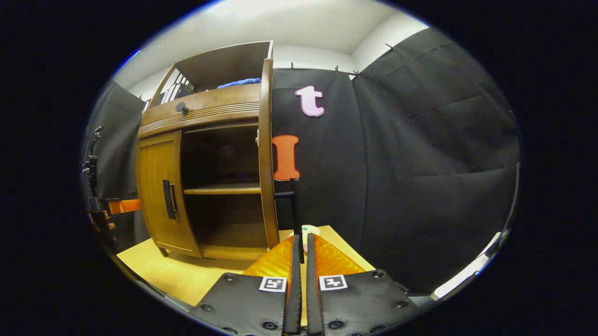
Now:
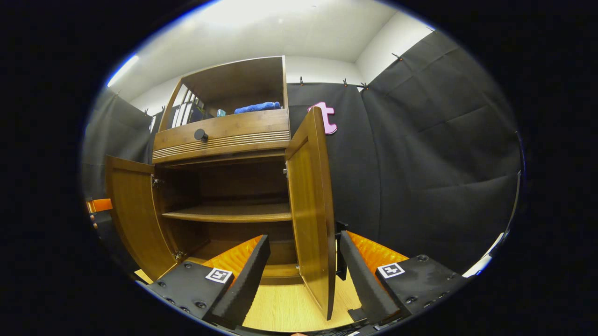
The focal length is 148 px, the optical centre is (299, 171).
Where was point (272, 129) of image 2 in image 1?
[248, 100]
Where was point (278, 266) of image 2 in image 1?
[252, 249]
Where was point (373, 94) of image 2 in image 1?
[364, 82]
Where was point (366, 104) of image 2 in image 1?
[356, 90]
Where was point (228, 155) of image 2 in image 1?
[204, 125]
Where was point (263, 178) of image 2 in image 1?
[243, 156]
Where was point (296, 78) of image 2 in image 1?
[287, 64]
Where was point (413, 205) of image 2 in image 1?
[401, 193]
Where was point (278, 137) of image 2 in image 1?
[253, 107]
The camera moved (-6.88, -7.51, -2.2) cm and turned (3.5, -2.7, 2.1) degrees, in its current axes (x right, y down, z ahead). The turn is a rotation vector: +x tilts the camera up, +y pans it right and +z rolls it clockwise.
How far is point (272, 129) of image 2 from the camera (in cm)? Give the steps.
Match in image 1: (248, 100)
Lens distortion: too large to triangulate
Depth by eye ≈ 46.1 cm
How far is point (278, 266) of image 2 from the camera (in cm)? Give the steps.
Match in image 1: (252, 249)
Lens distortion: too large to triangulate
Depth by eye ≈ 55.0 cm
